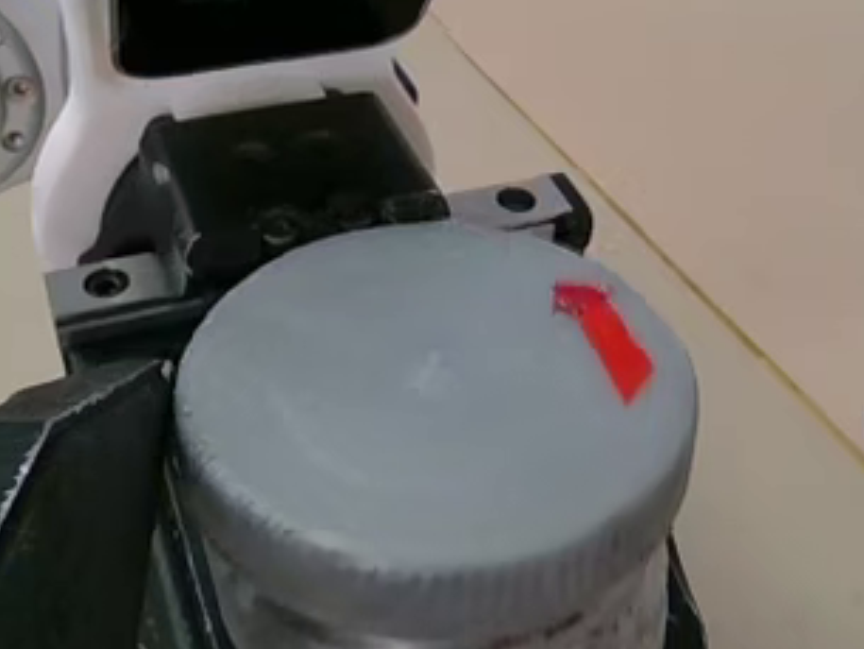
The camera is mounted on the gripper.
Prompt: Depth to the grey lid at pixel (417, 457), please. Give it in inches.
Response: 4

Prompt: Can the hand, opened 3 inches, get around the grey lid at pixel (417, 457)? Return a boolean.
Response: True

